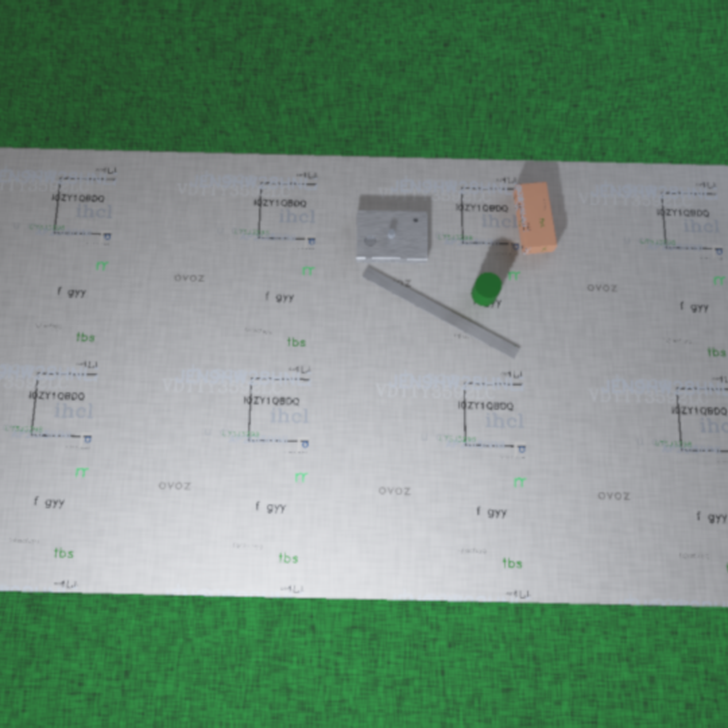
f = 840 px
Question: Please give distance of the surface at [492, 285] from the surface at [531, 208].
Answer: 116 mm

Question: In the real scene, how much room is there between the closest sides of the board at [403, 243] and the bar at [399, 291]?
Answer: 7 mm

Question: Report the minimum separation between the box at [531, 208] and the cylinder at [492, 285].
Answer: 54 mm

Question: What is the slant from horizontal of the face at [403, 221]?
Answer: 0°

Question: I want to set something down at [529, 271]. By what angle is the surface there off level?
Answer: 0°

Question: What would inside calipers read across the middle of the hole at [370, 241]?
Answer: 14 mm

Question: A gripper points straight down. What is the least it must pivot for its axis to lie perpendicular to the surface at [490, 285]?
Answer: 0°

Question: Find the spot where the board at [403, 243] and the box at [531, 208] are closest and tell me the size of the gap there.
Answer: 112 mm

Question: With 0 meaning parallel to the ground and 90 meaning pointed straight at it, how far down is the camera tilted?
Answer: 76°

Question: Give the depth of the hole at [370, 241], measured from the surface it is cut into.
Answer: 7 mm

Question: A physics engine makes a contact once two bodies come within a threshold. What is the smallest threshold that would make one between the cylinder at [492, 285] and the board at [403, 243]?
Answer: 63 mm

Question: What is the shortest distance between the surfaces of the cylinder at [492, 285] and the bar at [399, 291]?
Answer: 25 mm

